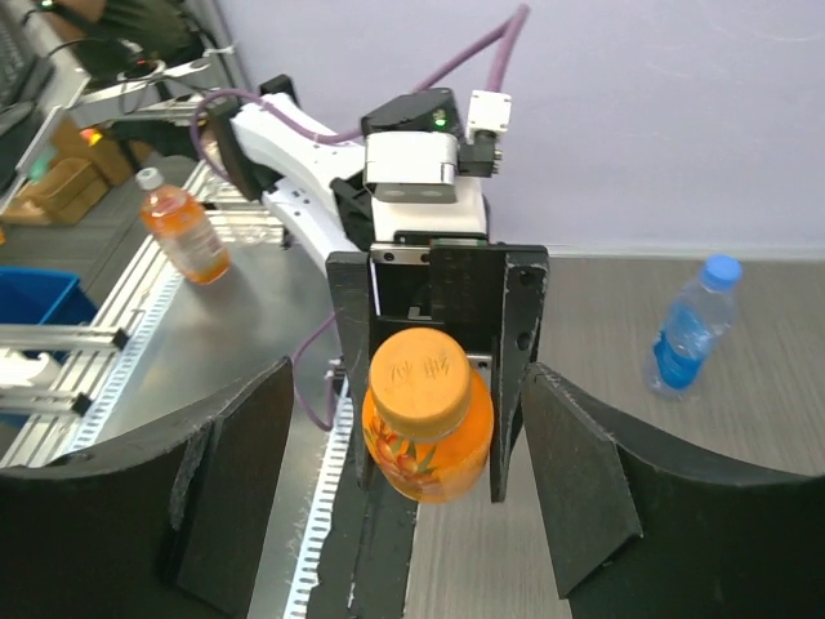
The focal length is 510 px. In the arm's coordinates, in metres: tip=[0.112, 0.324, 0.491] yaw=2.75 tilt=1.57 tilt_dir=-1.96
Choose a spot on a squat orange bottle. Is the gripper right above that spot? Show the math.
Squat orange bottle: pixel (428, 405)
Spot straight below the gripper: (418, 438)
Gap right in the picture ≈ 0.005 m
Gap up in the picture ≈ 0.009 m
Picture right, in the arm's axes = (cos(yaw), sin(yaw)) = (cos(2.75), sin(2.75)) = (-0.924, 0.382)
Picture up, in the arm's axes = (-sin(yaw), cos(yaw)) = (-0.382, -0.924)
Move = gap right × picture right + gap up × picture up = 0.005 × (-0.924, 0.382) + 0.009 × (-0.382, -0.924) = (-0.008, -0.006) m
New position = tip + move = (0.112, 0.324) + (-0.008, -0.006) = (0.104, 0.318) m
Distance to move = √((-0.008)² + (-0.006)²) = 0.010 m
Lined up (within 0.02 m)? 0.010 < 0.02, so yes
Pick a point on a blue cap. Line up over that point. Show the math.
Blue cap: pixel (719, 276)
Spot straight below the gripper: (418, 438)
Gap right in the picture ≈ 0.274 m
Gap up in the picture ≈ 0.252 m
Picture right, in the arm's axes = (cos(yaw), sin(yaw)) = (cos(2.75), sin(2.75)) = (-0.924, 0.382)
Picture up, in the arm's axes = (-sin(yaw), cos(yaw)) = (-0.382, -0.924)
Move = gap right × picture right + gap up × picture up = 0.274 × (-0.924, 0.382) + 0.252 × (-0.382, -0.924) = (-0.349, -0.128) m
New position = tip + move = (0.112, 0.324) + (-0.349, -0.128) = (-0.237, 0.196) m
Distance to move = √((-0.349)² + (-0.128)²) = 0.372 m
Lined up before the move (within 0.02 m)? 0.372 ≥ 0.02, so no
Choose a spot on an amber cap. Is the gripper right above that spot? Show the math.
Amber cap: pixel (419, 368)
Spot straight below the gripper: (418, 438)
Gap right in the picture ≈ 0.002 m
Gap up in the picture ≈ 0.021 m
Picture right, in the arm's axes = (cos(yaw), sin(yaw)) = (cos(2.75), sin(2.75)) = (-0.924, 0.382)
Picture up, in the arm's axes = (-sin(yaw), cos(yaw)) = (-0.382, -0.924)
Move = gap right × picture right + gap up × picture up = 0.002 × (-0.924, 0.382) + 0.021 × (-0.382, -0.924) = (-0.010, -0.019) m
New position = tip + move = (0.112, 0.324) + (-0.010, -0.019) = (0.102, 0.305) m
Distance to move = √((-0.010)² + (-0.019)²) = 0.021 m
Lined up (within 0.02 m)? 0.021 ≥ 0.02, so no
